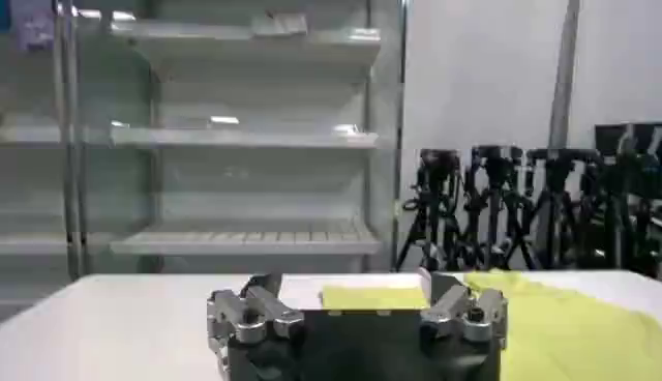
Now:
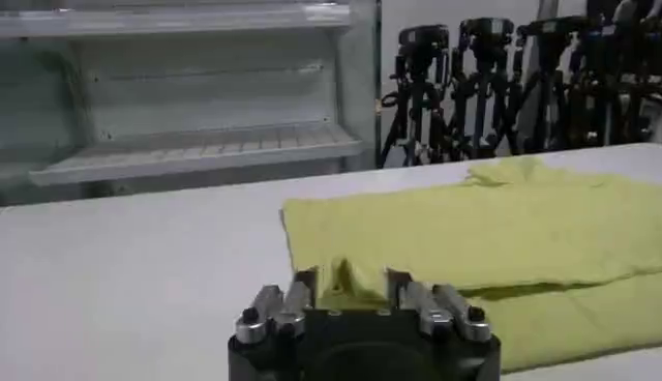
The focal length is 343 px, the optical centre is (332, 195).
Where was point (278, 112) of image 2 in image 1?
[313, 208]
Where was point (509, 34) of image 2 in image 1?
[518, 158]
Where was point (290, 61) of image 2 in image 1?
[327, 167]
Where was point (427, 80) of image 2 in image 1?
[443, 191]
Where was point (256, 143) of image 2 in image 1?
[290, 234]
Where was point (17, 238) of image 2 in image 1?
[120, 298]
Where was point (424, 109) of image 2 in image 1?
[440, 216]
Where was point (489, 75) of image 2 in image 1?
[500, 191]
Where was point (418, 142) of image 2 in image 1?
[434, 244]
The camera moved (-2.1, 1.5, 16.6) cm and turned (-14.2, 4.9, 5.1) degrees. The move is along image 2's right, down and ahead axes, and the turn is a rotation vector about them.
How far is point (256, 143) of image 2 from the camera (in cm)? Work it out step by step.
Same point in image 1: (290, 234)
Lens distortion: small
Without the rotation = (290, 234) rotated by (14.2, -4.9, -5.1) degrees = (260, 154)
Parallax in y = 154 - 143 = 11 px
Pixels from centre = 154 - 195 = -41 px
Depth = (focal length * move down - pixels from centre * move ahead) / parallax = (343 * 1.5 - (-41) * 16.6) / 11 = (514.5 - (-680.6)) / 11 = 1195.1 / 11 = 108.6 cm
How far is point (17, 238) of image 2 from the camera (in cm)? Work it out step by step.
Same point in image 1: (120, 298)
Lens distortion: small
Without the rotation = (120, 298) rotated by (14.2, -4.9, -5.1) degrees = (96, 233)
Parallax in x = 96 - 17 = 79 px
Pixels from centre = 96 - 332 = -236 px
Depth = (focal length * move right - pixels from centre * move ahead) / parallax = (343 * (-2.1) - (-236) * 16.6) / 79 = (-720.3 - (-3917.6)) / 79 = 3197.3 / 79 = 40.5 cm
